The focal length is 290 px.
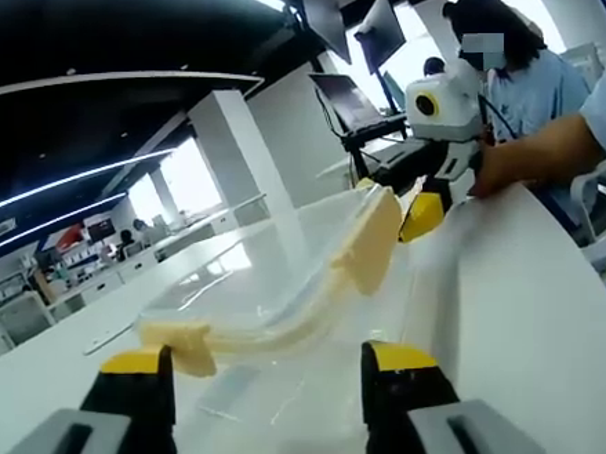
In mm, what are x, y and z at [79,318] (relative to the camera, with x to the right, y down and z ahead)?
(-643, 283, 636)

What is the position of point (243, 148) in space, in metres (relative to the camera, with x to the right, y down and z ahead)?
(-0.915, -1.232, 4.360)

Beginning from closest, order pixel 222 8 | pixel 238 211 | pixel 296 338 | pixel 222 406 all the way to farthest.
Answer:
pixel 296 338, pixel 222 406, pixel 222 8, pixel 238 211

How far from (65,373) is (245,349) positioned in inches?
15.38

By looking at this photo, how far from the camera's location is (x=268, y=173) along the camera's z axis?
468.1cm

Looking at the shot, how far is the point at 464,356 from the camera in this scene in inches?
4.95

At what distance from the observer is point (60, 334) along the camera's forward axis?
50.9 centimetres

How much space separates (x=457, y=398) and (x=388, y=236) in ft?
0.383

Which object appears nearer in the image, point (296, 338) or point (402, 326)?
point (296, 338)

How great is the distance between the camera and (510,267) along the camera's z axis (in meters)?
0.171

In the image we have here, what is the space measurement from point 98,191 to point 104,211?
1.755 ft

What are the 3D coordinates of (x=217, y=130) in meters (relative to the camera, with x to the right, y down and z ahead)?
(-1.358, -1.561, 4.355)

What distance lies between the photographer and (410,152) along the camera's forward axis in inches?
11.43

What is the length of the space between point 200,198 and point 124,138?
1955 mm

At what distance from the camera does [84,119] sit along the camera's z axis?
113.70 inches

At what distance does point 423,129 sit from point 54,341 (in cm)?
81.9

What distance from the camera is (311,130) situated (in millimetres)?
4727

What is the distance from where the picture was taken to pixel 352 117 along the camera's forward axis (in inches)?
35.64

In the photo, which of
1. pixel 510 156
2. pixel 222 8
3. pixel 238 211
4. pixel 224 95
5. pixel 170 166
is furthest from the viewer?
pixel 170 166

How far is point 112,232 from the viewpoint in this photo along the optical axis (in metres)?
4.682

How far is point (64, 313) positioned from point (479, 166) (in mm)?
2504

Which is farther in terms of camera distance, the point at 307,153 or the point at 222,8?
the point at 307,153

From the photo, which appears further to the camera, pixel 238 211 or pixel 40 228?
pixel 40 228
